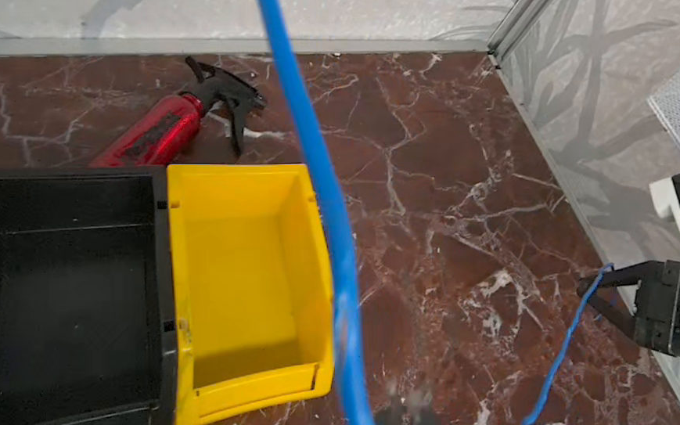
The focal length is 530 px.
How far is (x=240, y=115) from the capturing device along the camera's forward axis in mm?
570

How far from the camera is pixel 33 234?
467mm

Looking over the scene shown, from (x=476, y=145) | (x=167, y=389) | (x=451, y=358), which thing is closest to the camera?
(x=167, y=389)

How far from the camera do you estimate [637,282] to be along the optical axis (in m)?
0.436

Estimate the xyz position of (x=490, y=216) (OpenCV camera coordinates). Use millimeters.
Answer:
(192, 3, 651)

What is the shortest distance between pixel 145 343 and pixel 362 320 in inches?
7.55

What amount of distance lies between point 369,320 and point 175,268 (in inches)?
8.00

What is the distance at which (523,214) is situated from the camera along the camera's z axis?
67.3 cm

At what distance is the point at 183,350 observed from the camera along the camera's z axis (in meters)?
0.393

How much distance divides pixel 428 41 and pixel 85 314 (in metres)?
0.561

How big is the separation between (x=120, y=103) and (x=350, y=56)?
0.287m

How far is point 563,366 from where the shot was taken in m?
0.590

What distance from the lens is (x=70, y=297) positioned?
457 millimetres

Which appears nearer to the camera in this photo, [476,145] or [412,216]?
[412,216]

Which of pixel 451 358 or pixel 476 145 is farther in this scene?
pixel 476 145

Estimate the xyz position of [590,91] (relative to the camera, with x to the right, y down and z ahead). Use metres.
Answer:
(0.378, -0.169, 0.736)

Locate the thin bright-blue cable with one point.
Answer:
(295, 113)

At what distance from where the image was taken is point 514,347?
57.8 centimetres
